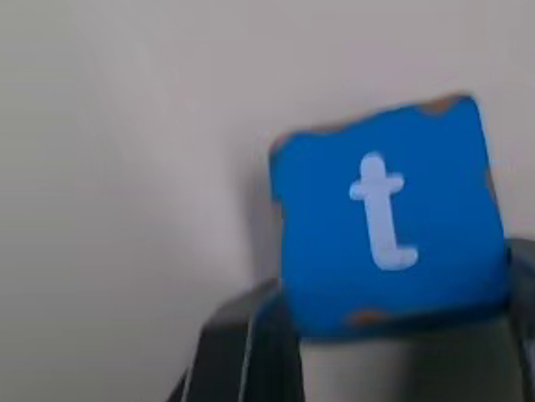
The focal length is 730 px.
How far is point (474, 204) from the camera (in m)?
0.099
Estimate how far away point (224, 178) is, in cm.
12.0
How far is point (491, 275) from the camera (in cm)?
9.6
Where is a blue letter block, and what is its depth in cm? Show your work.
Location: (387, 201)
Endpoints: (283, 245), (494, 200)
Apparent size = sqrt((494 - 283)^2 + (245 - 200)^2) = 216 px
True size ≈ 3.0 cm
Distance from the camera = focal length * true size / apparent size = 730 * 3.0 / 216 = 10.1 cm
